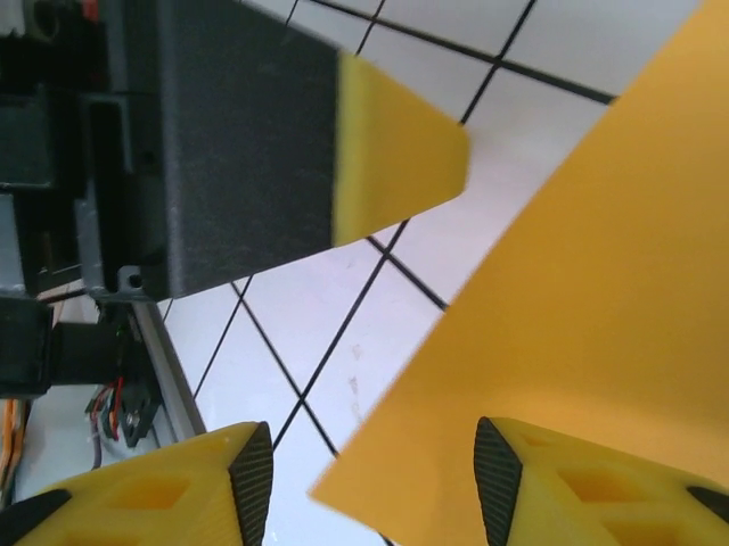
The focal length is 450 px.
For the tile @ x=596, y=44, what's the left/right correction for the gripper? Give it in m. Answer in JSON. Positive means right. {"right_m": 0.084}
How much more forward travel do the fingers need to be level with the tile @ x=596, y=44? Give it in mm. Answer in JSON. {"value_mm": 119}
